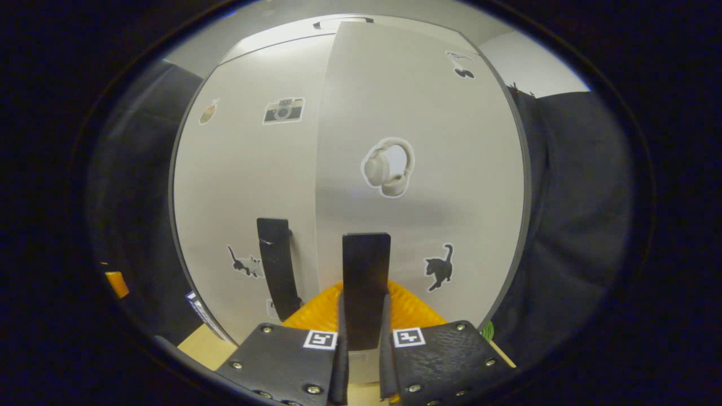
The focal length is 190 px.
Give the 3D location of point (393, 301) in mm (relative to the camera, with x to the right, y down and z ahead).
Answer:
(21, 71, 103)

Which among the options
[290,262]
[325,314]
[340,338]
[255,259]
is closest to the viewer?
[340,338]

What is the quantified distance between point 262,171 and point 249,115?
0.262 feet

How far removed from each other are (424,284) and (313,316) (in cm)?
11.4

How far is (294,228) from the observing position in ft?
0.528

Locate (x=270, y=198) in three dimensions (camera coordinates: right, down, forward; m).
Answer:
(-0.087, -0.009, 0.155)

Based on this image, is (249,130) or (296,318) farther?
(249,130)

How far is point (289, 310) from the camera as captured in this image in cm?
14.3

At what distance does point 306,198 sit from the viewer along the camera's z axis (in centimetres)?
15.8

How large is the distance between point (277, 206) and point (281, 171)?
0.037m

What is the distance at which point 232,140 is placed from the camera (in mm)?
146

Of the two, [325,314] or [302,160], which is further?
[302,160]

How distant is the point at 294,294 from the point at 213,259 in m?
0.123

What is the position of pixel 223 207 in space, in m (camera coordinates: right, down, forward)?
(-0.149, 0.000, 0.153)

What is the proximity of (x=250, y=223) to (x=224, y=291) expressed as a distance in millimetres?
129

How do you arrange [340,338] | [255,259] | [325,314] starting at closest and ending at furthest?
[340,338] → [325,314] → [255,259]

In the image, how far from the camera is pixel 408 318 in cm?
8.2

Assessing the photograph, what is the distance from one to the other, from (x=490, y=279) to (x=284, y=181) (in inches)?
10.18

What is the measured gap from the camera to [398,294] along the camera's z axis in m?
0.113

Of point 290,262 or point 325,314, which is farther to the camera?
point 290,262

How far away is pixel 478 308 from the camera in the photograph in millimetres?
164

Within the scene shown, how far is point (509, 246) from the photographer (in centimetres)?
15.9

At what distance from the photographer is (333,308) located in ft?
0.310
